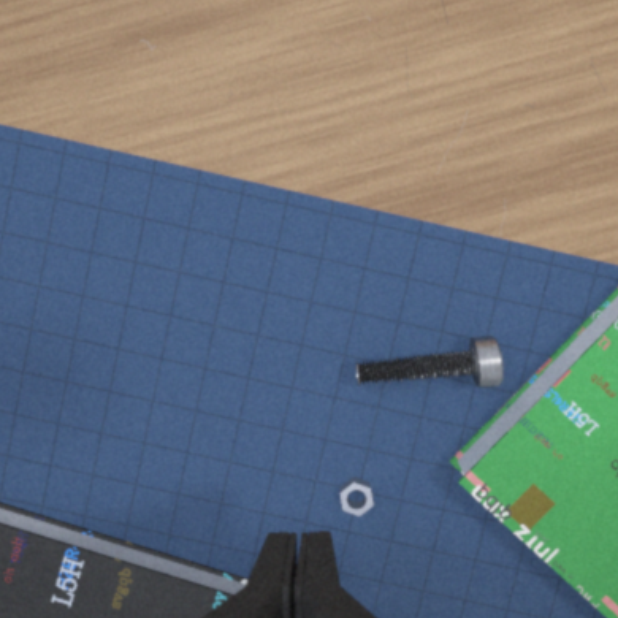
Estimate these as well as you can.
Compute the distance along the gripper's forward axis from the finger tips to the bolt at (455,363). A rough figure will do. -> Looks like 52 mm.
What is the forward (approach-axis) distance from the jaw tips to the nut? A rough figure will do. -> About 60 mm along the axis.
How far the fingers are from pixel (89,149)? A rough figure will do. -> 137 mm, roughly.
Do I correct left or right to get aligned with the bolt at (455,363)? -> For the bolt at (455,363), it's right.
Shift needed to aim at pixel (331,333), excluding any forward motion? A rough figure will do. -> It needs 6 mm right and 42 mm up.
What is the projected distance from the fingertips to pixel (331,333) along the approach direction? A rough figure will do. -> Looks like 63 mm.
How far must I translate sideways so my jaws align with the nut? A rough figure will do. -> 14 mm right.
